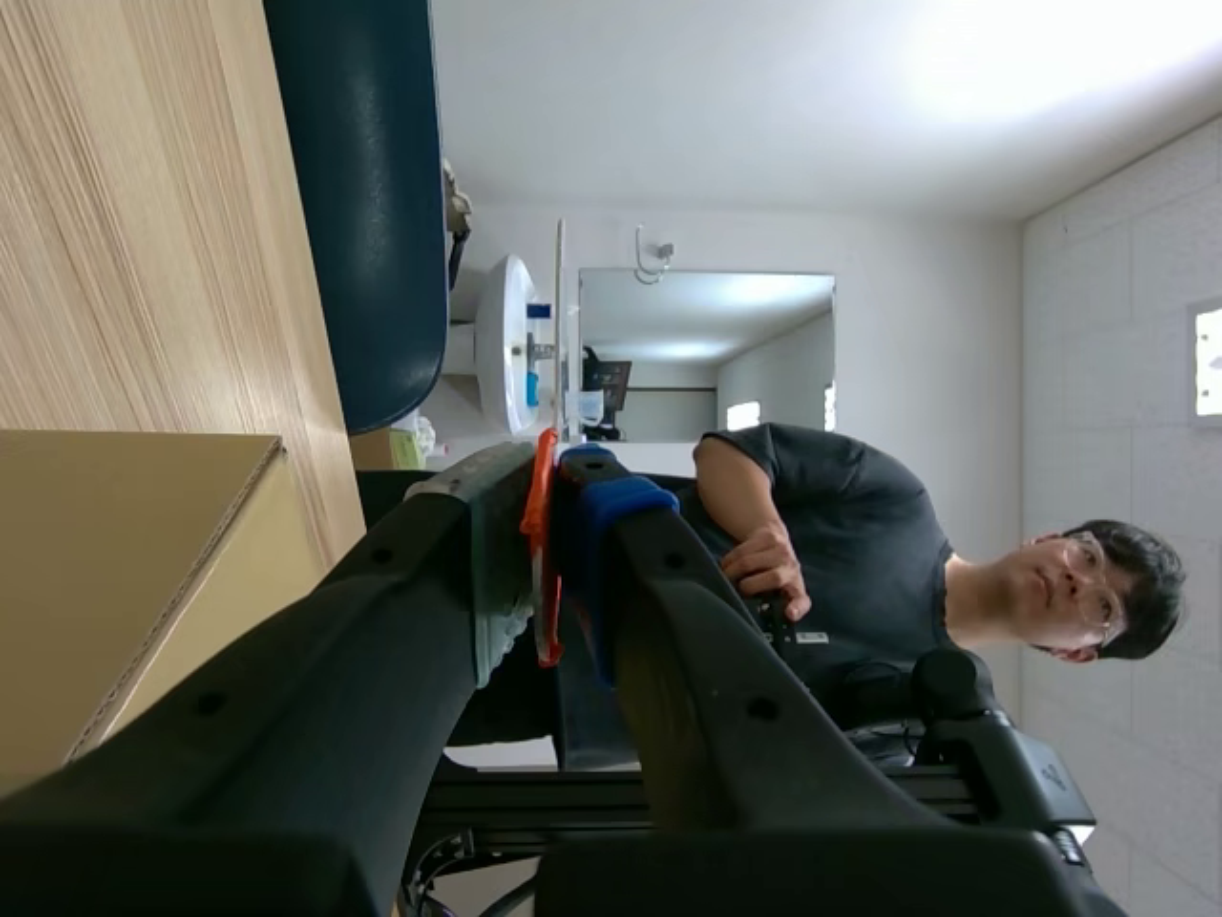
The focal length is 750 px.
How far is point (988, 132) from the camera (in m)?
2.190
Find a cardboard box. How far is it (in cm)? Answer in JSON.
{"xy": [149, 545], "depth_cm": 15.6}
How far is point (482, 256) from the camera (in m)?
2.897
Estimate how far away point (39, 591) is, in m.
0.144
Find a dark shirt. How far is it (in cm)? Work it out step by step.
Pixel: (871, 545)
Endpoints: (808, 430), (889, 661)
Span in pixels = sqrt((889 - 808)^2 + (661 - 430)^2) = 245 px
Real span ≈ 36.0 cm
Depth = focal length * real span / span in pixels = 750 * 36.0 / 245 = 110.2 cm
